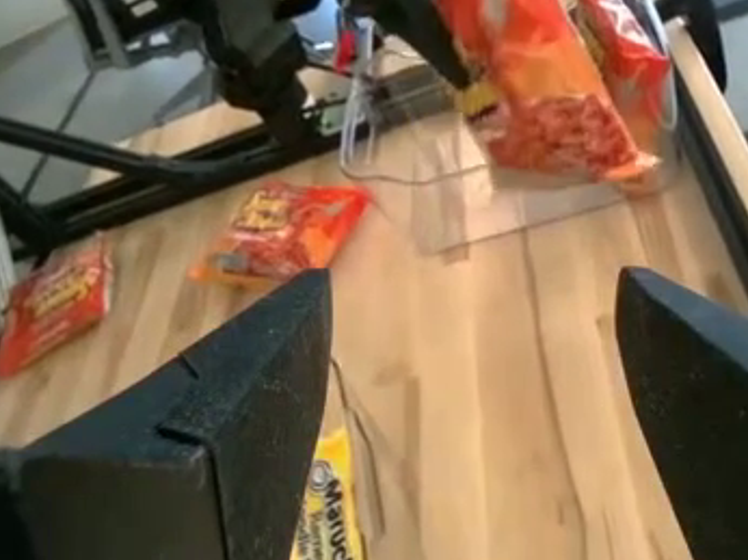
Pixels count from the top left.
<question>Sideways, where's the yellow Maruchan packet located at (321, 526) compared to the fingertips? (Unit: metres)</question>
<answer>Just about 0.072 metres left.</answer>
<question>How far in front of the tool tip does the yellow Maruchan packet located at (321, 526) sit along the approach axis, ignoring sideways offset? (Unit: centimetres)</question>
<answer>Looks like 22.4 centimetres.</answer>
